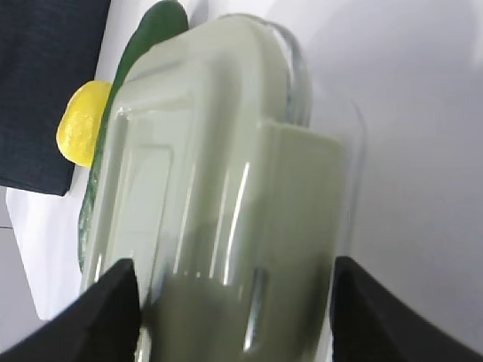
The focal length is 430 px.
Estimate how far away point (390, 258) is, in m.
0.125
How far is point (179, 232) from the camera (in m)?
0.102
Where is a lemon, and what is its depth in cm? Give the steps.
Position in the image: (79, 128)
Edge pixels: (71, 161), (91, 81)
Apparent span = √((91 − 71)² + (161 − 81)²) = 82 px
Physical span ≈ 5.8 cm
Depth = focal length × physical span ÷ apparent span = 430 × 5.8 ÷ 82 = 30.4 cm
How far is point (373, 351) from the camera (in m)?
0.088
